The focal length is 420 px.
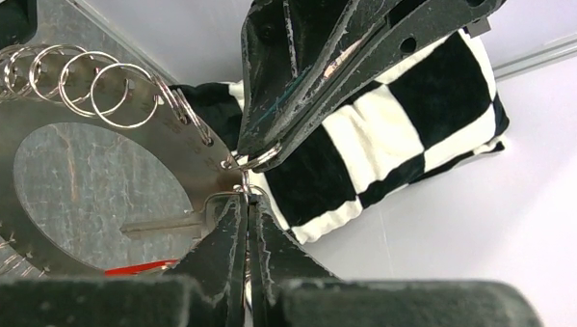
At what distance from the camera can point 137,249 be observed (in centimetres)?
56.2

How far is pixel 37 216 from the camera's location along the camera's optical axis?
17.27 inches

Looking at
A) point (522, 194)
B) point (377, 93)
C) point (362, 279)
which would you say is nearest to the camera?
point (377, 93)

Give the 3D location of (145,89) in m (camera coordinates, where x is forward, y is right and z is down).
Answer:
(0.147, -0.052, -0.027)

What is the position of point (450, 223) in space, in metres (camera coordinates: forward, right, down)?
(0.841, 0.313, 0.116)

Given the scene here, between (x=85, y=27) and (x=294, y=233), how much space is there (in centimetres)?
47.3

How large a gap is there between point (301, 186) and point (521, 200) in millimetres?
421

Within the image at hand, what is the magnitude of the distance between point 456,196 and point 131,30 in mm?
698

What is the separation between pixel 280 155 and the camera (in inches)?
6.18

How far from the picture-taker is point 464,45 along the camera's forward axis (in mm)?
700

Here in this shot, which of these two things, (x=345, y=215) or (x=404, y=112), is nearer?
(x=404, y=112)

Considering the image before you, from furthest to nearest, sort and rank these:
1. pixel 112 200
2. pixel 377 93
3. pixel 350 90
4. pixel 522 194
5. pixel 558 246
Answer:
pixel 522 194 > pixel 558 246 > pixel 377 93 > pixel 112 200 > pixel 350 90

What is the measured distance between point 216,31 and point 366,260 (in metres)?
0.548

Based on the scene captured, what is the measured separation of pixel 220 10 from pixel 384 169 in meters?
0.401

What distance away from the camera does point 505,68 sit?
0.896m

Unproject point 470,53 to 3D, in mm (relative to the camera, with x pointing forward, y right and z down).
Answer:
(708, 298, -181)

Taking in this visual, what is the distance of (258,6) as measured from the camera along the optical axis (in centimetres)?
19.3

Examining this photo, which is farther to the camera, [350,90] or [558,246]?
[558,246]

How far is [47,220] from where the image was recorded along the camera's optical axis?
44.9 centimetres

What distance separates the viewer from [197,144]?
154 millimetres

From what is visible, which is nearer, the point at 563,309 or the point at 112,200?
the point at 112,200

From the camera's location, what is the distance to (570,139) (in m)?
0.805

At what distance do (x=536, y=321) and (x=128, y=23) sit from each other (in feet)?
2.591
